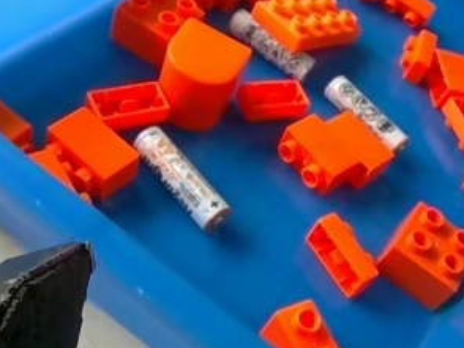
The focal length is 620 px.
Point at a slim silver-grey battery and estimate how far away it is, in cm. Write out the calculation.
Location: (294, 63)
Endpoints: (232, 18), (308, 72)
Size in the image = sqrt((308 - 232)^2 + (72 - 18)^2) = 93 px
Real size ≈ 4.3 cm
Distance = focal length * real size / size in the image = 620 * 4.3 / 93 = 28.7 cm
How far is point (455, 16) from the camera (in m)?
0.377
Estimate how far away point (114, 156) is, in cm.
21.9
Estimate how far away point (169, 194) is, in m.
0.234
